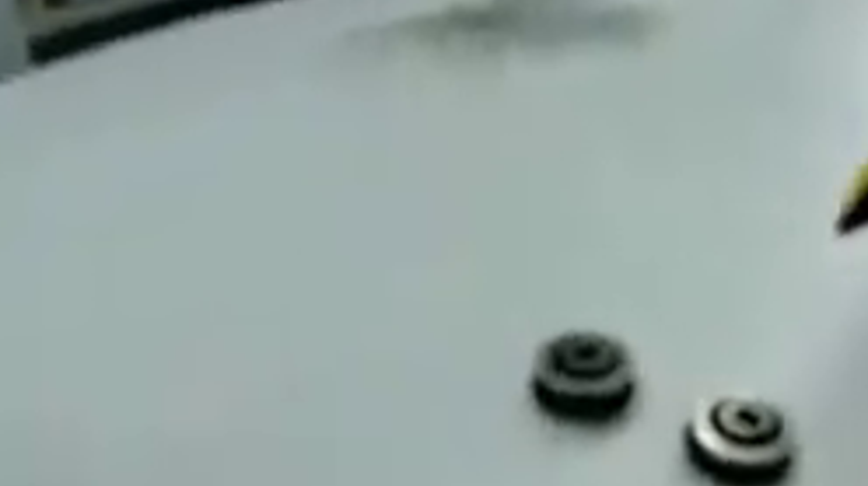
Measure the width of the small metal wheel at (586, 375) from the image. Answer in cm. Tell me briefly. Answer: I'd put it at 4.0cm.
